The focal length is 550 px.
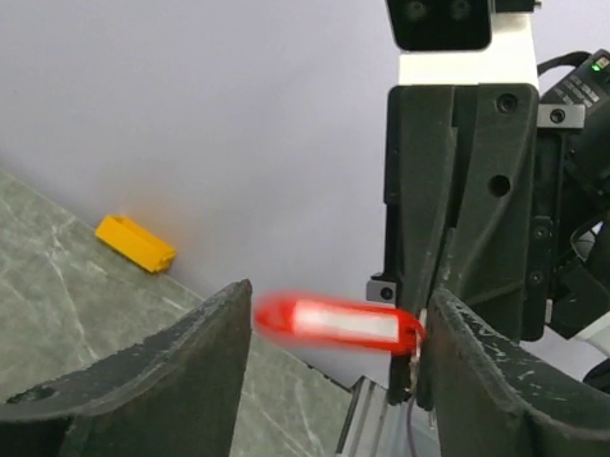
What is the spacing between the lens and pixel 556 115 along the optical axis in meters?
0.213

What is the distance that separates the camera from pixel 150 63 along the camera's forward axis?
746mm

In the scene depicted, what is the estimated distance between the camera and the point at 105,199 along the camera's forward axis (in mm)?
859

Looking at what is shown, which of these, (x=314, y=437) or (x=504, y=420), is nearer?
(x=504, y=420)

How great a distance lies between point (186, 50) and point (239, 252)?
28.9 cm

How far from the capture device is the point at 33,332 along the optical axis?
666 mm

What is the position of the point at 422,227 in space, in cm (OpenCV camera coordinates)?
(4.1, 0.0, 19.0)

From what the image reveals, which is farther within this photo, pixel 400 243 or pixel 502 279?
pixel 400 243

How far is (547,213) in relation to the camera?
0.217m

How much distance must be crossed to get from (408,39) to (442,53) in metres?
0.016

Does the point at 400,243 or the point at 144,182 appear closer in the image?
the point at 400,243

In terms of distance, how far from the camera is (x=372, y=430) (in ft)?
2.604

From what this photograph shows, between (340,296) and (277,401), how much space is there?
0.171 m

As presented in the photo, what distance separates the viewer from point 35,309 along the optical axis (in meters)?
0.690

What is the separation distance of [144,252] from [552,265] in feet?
2.235

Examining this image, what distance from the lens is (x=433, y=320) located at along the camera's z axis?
133 millimetres

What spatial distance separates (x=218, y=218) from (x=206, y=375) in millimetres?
717

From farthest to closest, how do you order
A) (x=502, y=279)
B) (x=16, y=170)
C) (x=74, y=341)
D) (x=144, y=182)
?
(x=16, y=170) > (x=144, y=182) > (x=74, y=341) > (x=502, y=279)

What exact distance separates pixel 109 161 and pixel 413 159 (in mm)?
704

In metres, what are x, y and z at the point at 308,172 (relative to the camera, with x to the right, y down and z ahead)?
(0.006, -0.075, 0.745)

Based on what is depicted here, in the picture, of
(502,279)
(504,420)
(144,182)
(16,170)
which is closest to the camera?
(504,420)

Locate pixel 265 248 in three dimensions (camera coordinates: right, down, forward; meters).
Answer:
(-0.055, 0.030, 0.815)

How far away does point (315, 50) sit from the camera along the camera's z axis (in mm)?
674
